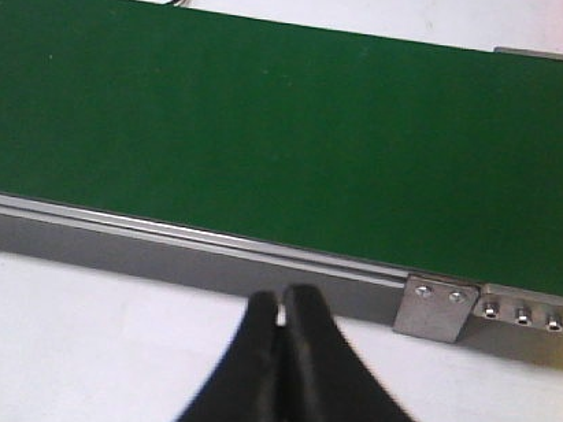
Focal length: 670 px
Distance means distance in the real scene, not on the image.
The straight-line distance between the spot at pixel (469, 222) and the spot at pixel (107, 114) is 199 millimeters.
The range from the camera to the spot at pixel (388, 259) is 324 millimeters.
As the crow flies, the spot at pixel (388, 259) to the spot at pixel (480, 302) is 47 millimeters.
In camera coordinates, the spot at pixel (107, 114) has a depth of 366 millimeters.
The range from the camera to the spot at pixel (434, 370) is 368 millimeters.
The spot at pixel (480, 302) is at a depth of 322 millimeters.
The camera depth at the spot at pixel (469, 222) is 333 millimeters.
